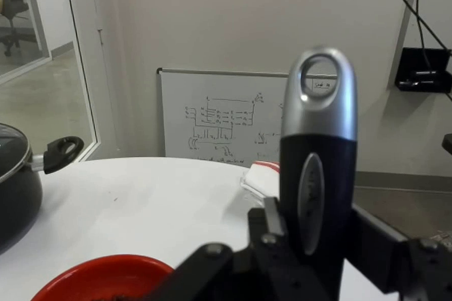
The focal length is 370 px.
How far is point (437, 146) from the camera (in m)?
1.932
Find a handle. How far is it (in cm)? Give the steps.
Location: (319, 115)
Opposite edges: (280, 170), (354, 176)
Size in pixels = √((354 − 280)² + (176 − 170)²) = 74 px
Physical size ≈ 2.9 cm
Distance = focal length × physical size / size in pixels = 370 × 2.9 / 74 = 14.5 cm
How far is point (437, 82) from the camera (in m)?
1.694
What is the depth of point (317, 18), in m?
1.636
